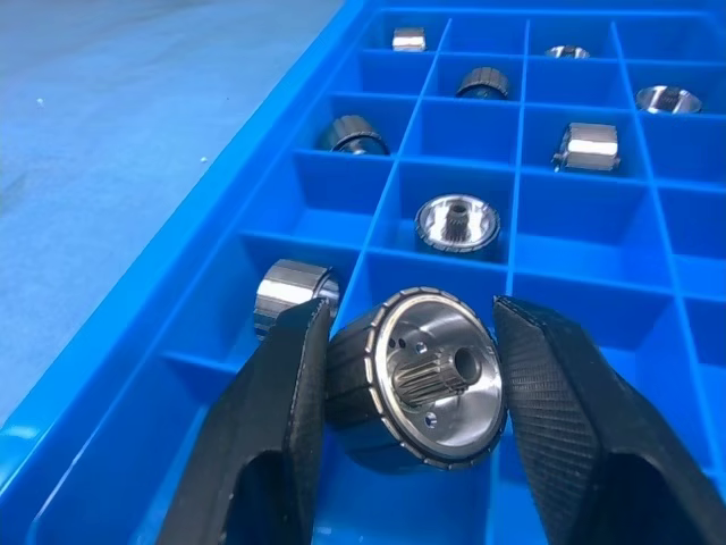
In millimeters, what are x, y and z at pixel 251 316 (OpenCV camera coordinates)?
(-45, 16, 177)

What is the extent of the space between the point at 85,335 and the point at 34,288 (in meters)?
0.147

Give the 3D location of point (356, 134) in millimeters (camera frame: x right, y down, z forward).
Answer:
(-4, -69, 220)

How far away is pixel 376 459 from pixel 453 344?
27 millimetres

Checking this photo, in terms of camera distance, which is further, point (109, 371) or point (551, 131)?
point (551, 131)

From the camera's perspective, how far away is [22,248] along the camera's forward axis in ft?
0.817

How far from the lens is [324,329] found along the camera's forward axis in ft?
0.289

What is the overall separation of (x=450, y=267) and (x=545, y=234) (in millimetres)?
70

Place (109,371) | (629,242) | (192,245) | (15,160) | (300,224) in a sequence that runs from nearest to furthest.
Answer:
(109,371) < (192,245) < (629,242) < (300,224) < (15,160)

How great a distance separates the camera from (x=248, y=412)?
6.1cm

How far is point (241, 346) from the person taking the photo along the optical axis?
0.557ft

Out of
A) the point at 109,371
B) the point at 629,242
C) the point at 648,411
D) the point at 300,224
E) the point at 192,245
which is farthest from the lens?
the point at 300,224

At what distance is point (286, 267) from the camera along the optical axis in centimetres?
16.3

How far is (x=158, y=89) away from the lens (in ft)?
1.217

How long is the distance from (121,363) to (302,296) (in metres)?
0.059

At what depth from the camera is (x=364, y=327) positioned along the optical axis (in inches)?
3.43

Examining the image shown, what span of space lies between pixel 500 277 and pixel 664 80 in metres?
0.177

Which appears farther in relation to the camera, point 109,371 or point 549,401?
point 109,371

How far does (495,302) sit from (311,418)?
0.153 feet

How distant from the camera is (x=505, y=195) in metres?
0.196

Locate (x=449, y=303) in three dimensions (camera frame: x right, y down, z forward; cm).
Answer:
(1.8, 0.6, 9.4)

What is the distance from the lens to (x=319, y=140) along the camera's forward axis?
9.00 inches

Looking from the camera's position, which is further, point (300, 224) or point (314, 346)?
point (300, 224)
